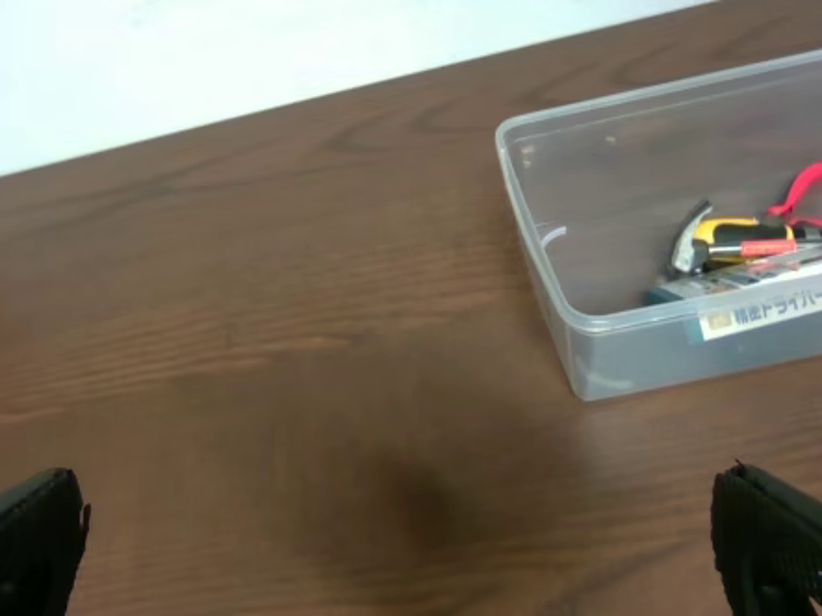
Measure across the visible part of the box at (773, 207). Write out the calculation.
True size ≈ 19.7 cm
Endpoints: (743, 67), (805, 357)
Size in the image = √((805 − 743)² + (357 − 67)²) = 297 px
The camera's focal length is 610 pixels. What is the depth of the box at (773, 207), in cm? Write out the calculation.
Distance from the camera = focal length × true size / size in the image = 610 × 19.7 / 297 = 40.5 cm
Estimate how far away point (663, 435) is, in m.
0.353
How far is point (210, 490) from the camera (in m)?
0.381
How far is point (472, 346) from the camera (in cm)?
41.8
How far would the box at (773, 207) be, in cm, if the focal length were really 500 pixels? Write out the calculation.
Distance from the camera = focal length × true size / size in the image = 500 × 19.7 / 297 = 33.2 cm
